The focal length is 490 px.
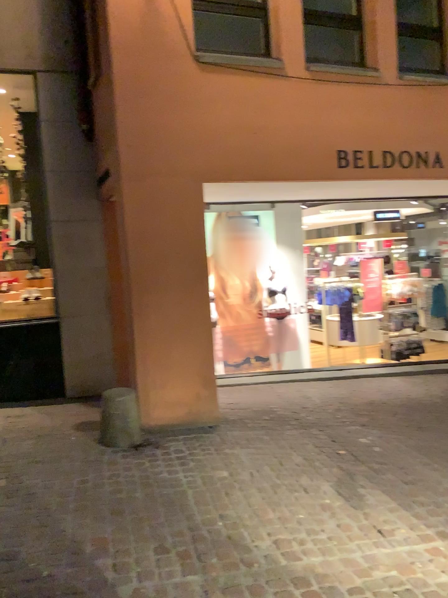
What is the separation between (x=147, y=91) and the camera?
4.19 meters

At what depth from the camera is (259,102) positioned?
180 inches

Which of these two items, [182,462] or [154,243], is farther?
[154,243]

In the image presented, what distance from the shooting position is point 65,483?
3.24 m

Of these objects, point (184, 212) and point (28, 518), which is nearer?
point (28, 518)

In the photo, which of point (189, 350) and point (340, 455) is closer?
point (340, 455)

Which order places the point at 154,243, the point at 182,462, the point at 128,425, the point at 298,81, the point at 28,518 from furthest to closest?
the point at 298,81, the point at 154,243, the point at 128,425, the point at 182,462, the point at 28,518

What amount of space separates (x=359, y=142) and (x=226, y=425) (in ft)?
9.96

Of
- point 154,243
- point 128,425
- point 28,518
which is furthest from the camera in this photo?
point 154,243

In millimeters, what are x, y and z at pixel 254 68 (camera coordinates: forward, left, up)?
(4504, -285, 2044)

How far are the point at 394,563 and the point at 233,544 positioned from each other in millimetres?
820

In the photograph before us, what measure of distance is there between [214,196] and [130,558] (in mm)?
3201

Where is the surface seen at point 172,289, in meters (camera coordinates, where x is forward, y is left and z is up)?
(4.34, 0.44, 0.02)

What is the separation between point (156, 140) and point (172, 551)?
315cm

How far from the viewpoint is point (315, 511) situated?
2.97 metres

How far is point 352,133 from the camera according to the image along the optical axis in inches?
193

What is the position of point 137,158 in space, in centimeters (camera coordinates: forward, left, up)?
(418, 72, 113)

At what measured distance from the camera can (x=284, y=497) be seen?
314 centimetres

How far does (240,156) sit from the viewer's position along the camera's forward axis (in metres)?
4.54

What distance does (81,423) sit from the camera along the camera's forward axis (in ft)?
14.5

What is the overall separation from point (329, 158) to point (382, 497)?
3.12 metres

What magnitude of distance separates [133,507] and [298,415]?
222cm

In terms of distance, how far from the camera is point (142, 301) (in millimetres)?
4246
